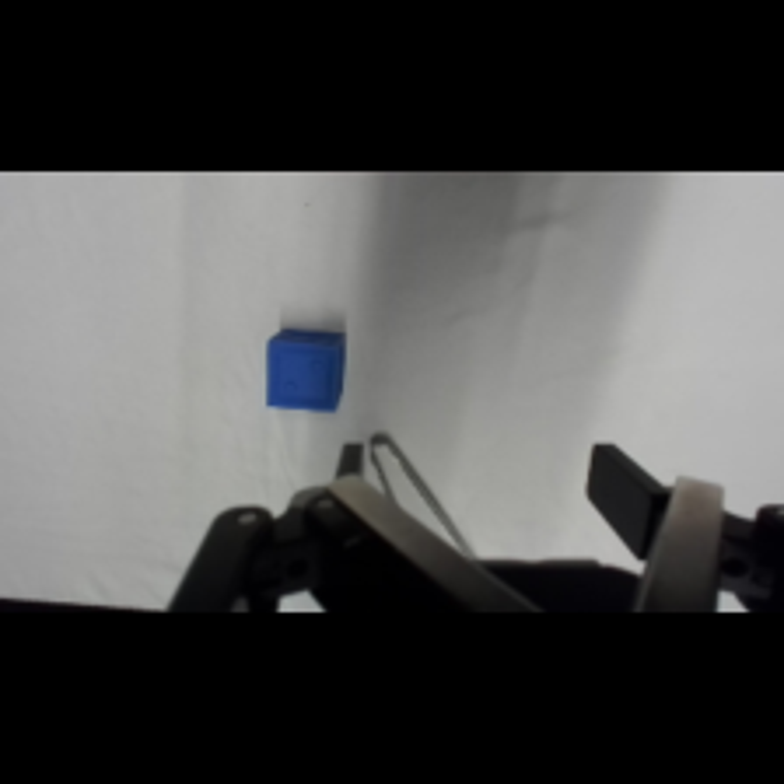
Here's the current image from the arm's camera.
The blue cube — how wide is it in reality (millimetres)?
56 millimetres
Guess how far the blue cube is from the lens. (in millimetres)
340 millimetres
